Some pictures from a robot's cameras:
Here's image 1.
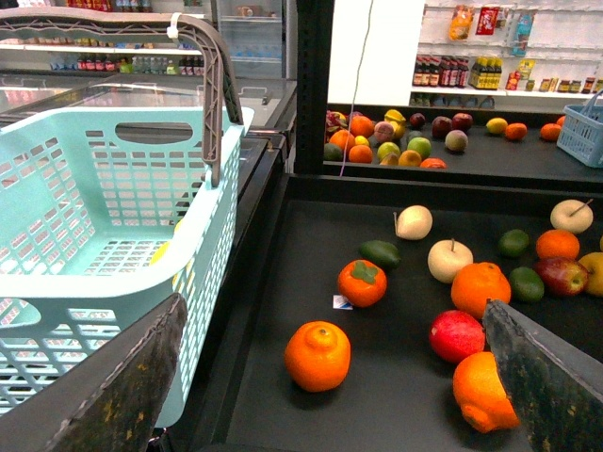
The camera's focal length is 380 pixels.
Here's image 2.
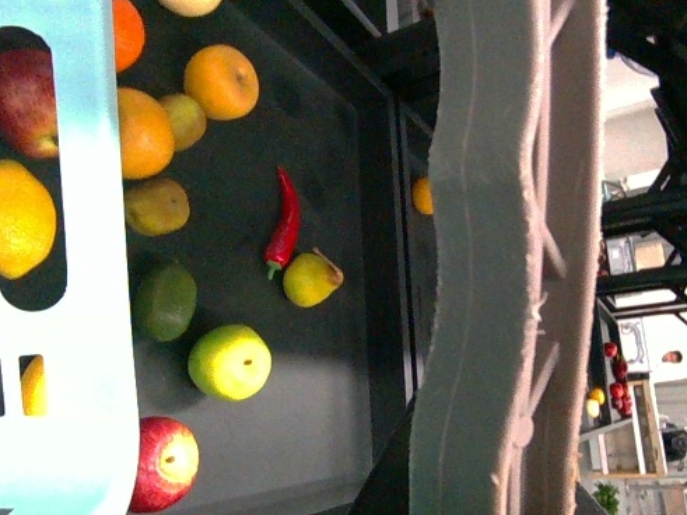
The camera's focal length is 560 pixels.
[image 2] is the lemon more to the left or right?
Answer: left
